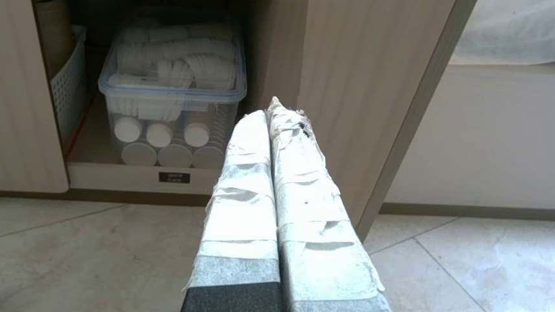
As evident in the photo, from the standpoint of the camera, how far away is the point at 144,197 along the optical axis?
0.983 meters

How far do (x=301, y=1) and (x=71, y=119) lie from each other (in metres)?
0.684

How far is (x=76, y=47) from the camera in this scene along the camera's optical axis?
95.3 cm

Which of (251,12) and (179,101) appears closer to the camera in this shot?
(179,101)

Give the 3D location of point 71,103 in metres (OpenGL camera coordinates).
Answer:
(-0.501, 0.128, -0.957)

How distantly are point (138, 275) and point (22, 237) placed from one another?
27.6cm

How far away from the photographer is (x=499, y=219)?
45.21 inches

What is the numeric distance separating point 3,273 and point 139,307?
0.288 m

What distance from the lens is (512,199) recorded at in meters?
1.108

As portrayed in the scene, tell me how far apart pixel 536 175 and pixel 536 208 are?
0.128 meters

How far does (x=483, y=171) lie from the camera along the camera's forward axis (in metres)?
1.022

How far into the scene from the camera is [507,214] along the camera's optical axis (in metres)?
1.146

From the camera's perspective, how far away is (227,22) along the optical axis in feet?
3.667

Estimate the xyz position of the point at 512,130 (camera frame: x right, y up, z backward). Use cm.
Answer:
(50.7, 5.6, -94.8)

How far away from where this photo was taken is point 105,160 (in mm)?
924

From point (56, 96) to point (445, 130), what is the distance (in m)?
0.845

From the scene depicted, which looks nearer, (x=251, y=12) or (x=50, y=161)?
(x=50, y=161)

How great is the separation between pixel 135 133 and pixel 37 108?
0.208 m

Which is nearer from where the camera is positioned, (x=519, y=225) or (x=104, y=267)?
(x=104, y=267)

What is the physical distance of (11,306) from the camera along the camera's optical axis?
737 mm

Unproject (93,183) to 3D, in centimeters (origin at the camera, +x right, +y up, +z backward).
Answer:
(-42.5, -6.3, -91.6)
